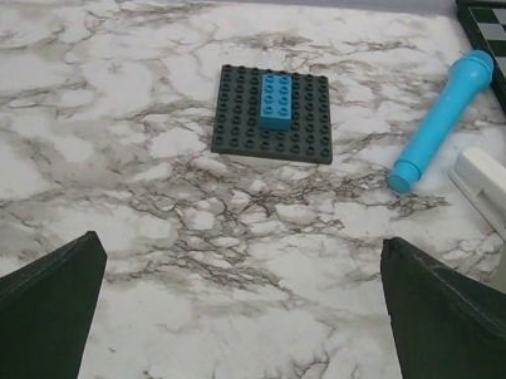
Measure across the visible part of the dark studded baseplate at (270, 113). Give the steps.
True span ≈ 12.6 cm
Edges: (216, 108), (330, 120)
Span in pixels = √((330 - 216)² + (120 - 108)²) = 115 px
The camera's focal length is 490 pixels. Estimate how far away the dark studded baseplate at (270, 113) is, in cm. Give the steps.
Depth = focal length × true span / span in pixels = 490 × 12.6 / 115 = 53.7 cm
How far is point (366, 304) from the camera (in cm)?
43.6
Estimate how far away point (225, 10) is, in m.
0.658
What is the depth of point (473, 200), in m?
0.511
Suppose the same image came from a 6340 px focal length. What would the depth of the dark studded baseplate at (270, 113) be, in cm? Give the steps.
Depth = focal length × true span / span in pixels = 6340 × 12.6 / 115 = 694.6 cm
